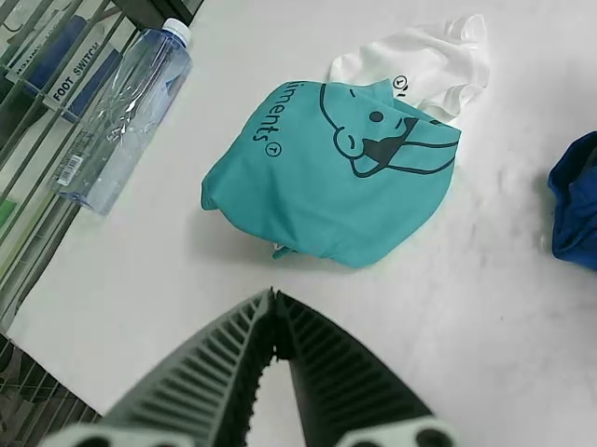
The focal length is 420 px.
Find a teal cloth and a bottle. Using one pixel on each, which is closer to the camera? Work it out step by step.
Teal cloth: pixel (337, 169), depth ≈ 30.8 cm
Bottle: pixel (94, 171), depth ≈ 44.1 cm
Comparison: 30.8 < 44.1
Answer: teal cloth
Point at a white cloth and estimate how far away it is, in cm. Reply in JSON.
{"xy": [436, 64], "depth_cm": 35.6}
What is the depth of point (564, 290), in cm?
25.8
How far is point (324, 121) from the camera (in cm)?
31.8
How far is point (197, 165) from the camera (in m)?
0.435
